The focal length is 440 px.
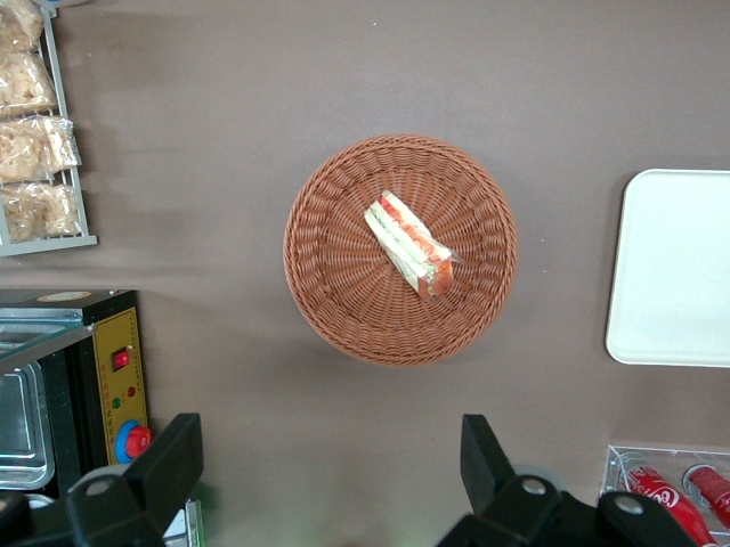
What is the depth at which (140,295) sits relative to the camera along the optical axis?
63.9cm

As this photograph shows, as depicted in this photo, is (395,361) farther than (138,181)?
No

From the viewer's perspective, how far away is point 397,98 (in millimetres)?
579

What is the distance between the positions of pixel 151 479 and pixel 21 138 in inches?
24.87

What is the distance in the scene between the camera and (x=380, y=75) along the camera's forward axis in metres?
0.57

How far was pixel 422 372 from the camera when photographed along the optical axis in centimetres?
63.5

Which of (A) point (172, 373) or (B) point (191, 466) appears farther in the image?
(A) point (172, 373)

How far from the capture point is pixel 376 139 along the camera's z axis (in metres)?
0.54

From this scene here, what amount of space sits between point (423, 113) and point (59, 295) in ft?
1.81

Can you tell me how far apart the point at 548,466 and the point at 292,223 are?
1.664 feet

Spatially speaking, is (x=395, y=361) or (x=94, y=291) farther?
(x=94, y=291)

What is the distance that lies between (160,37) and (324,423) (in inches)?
22.83

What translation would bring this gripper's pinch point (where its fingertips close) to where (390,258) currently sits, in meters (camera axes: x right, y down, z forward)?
(0.040, -0.079, 0.382)

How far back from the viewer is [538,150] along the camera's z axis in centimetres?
57.9

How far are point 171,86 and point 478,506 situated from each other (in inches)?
25.26

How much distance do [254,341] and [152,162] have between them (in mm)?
287

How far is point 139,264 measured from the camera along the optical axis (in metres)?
0.63

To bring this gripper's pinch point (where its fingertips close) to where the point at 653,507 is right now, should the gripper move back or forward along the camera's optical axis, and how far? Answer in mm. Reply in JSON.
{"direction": "back", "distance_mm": 69}

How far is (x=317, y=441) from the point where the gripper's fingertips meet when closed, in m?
0.54

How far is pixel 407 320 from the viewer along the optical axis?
23.90 inches

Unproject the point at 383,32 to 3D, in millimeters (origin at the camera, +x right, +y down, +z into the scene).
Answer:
(20, -318, 567)

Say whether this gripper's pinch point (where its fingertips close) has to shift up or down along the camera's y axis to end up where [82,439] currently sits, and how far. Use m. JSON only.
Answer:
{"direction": "down", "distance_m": 0.142}

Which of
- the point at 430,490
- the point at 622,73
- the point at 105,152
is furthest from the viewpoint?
the point at 430,490

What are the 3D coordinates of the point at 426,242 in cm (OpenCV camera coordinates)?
(6.5, -4.2, 49.5)

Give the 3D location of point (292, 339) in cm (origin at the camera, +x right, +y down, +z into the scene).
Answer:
(-10.9, 8.6, 63.8)

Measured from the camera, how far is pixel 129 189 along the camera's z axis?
24.25 inches

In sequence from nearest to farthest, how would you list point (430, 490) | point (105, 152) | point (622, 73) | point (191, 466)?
point (191, 466)
point (622, 73)
point (105, 152)
point (430, 490)
